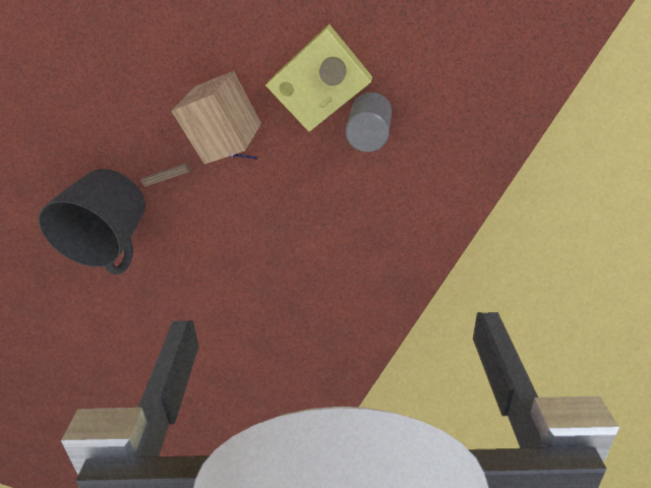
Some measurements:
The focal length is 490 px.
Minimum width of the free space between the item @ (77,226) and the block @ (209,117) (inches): 4.9 inches
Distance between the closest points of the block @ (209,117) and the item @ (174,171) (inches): 2.2 inches
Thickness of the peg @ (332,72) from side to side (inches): 0.9 inches
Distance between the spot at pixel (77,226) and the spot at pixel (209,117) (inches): 9.5 inches
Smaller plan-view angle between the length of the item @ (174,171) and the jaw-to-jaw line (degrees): 22°
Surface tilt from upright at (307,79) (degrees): 90°
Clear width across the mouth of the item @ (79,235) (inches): 3.3 inches
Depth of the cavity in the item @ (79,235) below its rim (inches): 2.7 inches
